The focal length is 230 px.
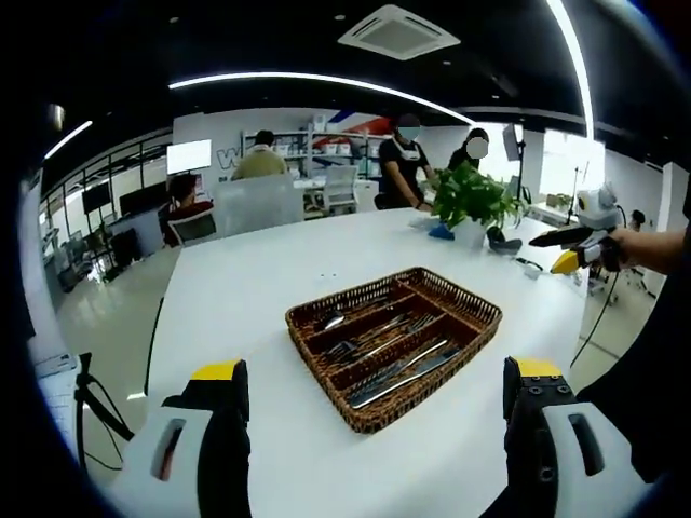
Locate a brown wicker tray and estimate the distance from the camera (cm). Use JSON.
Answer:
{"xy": [323, 380], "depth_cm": 27.7}

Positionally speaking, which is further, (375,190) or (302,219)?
(375,190)

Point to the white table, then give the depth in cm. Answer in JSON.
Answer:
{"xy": [270, 281], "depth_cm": 58.6}

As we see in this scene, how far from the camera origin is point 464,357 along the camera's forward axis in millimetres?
325

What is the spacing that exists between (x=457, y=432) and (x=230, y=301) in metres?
0.542

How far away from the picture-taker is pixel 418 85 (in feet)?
11.785

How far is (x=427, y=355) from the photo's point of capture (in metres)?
0.363

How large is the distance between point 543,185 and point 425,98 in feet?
10.790

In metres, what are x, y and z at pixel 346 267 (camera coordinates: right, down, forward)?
(-0.063, 0.003, 0.672)

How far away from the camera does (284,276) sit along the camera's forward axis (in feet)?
2.003

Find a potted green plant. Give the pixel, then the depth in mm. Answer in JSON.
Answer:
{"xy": [476, 200], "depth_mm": 721}

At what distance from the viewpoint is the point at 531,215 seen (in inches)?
106.78

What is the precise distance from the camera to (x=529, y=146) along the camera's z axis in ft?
12.088

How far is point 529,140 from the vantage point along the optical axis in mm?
3633

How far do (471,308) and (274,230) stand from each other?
906 mm

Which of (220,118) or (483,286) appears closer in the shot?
(483,286)

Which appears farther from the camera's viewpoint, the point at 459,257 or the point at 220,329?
the point at 459,257

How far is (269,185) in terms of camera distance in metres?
1.059

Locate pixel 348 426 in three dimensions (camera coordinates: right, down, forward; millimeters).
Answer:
(-25, 212, 246)

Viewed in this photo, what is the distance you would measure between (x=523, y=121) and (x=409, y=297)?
5.798 meters
